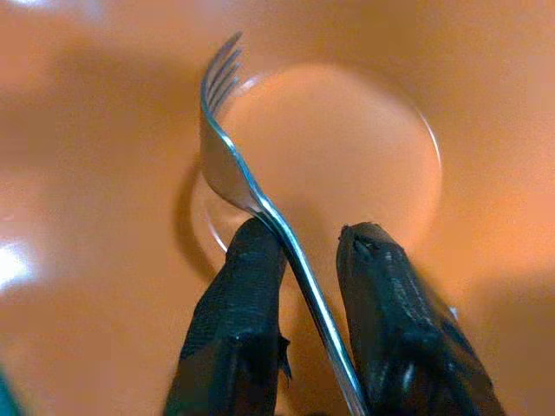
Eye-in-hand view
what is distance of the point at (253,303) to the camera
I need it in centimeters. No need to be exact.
6 centimeters.
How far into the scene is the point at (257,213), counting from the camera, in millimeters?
The point at (257,213) sits about 96 millimeters away.
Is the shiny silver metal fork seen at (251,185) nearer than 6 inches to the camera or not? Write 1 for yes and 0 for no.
1
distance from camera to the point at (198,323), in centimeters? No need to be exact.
Approximately 6 centimeters.
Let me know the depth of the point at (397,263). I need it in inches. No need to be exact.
I'd estimate 3 inches.
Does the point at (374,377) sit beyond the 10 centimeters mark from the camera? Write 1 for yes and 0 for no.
0
